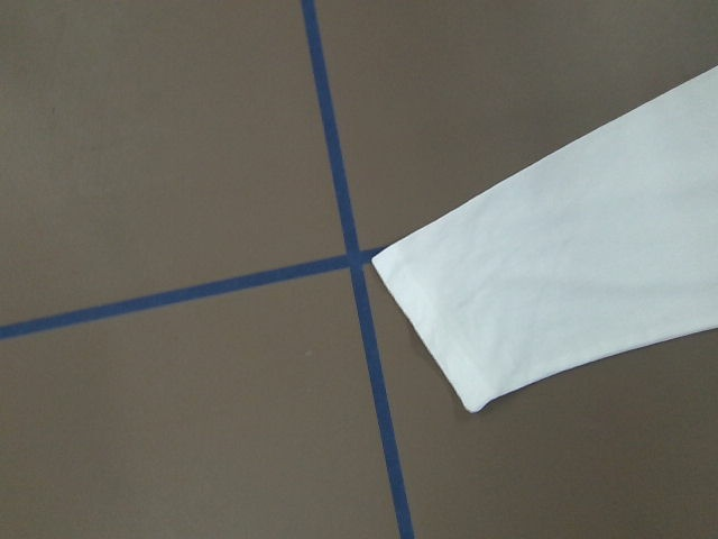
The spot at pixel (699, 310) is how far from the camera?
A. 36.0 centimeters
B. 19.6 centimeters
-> A
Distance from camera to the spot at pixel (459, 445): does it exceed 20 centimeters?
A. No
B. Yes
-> B
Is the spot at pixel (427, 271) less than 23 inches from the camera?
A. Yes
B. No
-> A
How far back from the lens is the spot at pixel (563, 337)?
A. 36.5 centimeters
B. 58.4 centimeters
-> A
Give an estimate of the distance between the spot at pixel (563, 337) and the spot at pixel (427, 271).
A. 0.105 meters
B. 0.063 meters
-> A
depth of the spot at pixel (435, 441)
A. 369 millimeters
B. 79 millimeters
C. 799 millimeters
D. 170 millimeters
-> A
